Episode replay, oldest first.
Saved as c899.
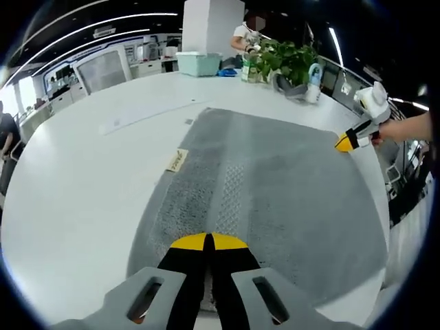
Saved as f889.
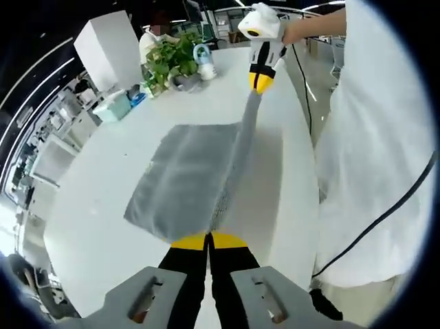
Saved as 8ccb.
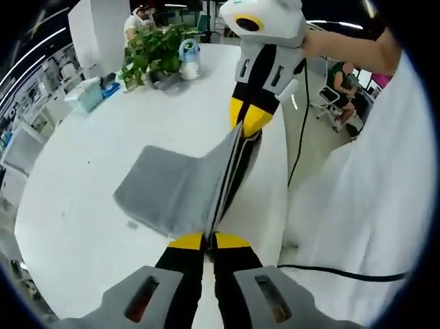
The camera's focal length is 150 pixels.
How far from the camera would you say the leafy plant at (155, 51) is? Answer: 423 mm
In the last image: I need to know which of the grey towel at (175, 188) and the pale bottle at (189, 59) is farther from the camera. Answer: the pale bottle
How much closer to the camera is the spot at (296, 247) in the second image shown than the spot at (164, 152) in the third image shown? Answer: 168 mm
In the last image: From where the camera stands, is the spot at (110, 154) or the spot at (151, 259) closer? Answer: the spot at (151, 259)
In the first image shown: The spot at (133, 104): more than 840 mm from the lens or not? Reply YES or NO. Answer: NO
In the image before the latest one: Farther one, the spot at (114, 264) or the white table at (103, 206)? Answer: the white table at (103, 206)
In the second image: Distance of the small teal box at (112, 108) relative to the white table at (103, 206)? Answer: 547 mm
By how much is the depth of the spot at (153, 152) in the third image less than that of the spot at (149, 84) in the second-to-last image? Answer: 269 mm
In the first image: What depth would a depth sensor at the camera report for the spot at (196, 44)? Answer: 2431 mm
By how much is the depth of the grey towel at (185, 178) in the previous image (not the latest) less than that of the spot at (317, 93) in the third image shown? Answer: 1756 mm
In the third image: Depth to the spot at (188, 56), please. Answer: 498 mm
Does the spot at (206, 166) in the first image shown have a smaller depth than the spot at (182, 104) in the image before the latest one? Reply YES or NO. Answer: YES
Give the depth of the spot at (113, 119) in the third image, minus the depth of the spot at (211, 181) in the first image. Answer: 294 mm
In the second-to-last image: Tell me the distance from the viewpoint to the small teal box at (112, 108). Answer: 603 mm
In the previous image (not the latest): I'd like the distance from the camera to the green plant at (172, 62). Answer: 555 mm
